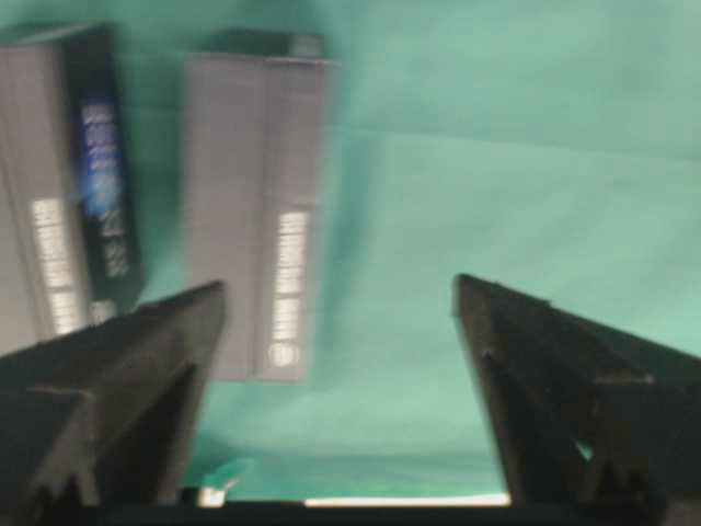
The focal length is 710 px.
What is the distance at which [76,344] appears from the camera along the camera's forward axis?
0.113 meters

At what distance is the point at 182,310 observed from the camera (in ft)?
0.443

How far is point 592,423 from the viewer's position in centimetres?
9.4

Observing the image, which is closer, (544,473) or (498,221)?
(544,473)

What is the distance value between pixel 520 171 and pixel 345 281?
11.2 cm

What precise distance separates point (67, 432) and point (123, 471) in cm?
3.2

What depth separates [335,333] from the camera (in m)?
0.413

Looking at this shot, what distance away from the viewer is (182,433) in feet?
0.445

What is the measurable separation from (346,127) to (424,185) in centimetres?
5.2

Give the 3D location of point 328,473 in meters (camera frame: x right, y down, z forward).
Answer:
(-0.012, 0.128, 0.454)

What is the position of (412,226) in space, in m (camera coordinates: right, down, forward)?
(0.036, -0.025, 0.388)

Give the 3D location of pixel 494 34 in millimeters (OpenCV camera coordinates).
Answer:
(73, -117, 349)

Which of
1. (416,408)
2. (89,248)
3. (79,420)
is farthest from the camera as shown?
(416,408)

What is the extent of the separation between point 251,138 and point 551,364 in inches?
7.57

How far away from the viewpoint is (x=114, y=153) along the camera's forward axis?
0.341 m

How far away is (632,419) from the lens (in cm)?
8.4

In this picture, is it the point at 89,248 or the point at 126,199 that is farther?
the point at 126,199

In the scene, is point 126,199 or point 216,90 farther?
point 126,199

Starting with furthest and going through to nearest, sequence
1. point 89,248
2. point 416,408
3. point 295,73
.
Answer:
point 416,408, point 89,248, point 295,73

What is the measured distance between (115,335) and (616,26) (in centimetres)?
31.8

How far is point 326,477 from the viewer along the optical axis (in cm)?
45.6

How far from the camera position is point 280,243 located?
294 mm

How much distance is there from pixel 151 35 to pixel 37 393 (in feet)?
0.929
